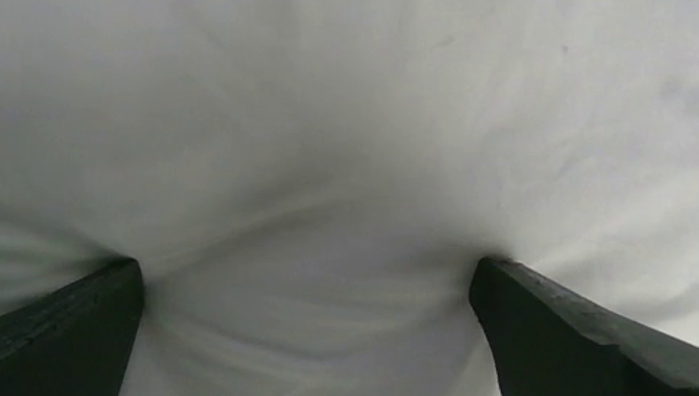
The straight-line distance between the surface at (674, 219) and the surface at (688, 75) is 3.7 centimetres.
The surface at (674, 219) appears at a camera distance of 16.8 centimetres.
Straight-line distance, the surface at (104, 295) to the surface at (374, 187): 5.8 centimetres.
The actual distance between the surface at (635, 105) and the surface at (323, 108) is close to 8.0 centimetres.
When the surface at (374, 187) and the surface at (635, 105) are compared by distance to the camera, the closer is the surface at (374, 187).
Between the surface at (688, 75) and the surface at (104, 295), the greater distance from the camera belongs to the surface at (688, 75).
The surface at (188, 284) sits 13.1 centimetres from the camera.
